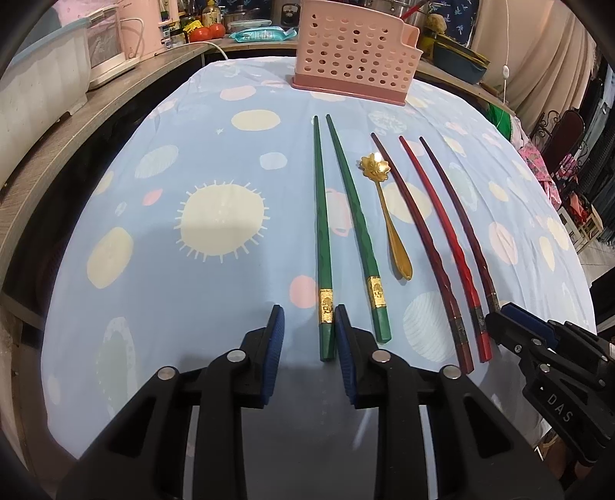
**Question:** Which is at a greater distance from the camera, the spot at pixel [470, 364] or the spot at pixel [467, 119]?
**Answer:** The spot at pixel [467, 119]

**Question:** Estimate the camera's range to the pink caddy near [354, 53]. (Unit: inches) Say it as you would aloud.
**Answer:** Nine inches

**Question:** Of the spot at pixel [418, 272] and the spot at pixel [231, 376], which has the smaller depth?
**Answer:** The spot at pixel [231, 376]

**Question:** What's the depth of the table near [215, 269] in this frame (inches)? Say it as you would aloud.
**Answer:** Five inches

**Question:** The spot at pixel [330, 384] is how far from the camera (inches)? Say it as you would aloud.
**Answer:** Four inches

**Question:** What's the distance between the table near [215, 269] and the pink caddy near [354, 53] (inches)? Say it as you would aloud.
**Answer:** Thirteen inches

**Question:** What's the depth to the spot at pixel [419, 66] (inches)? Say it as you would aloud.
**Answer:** Twenty inches

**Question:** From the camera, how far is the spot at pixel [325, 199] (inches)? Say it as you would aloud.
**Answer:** Seven inches

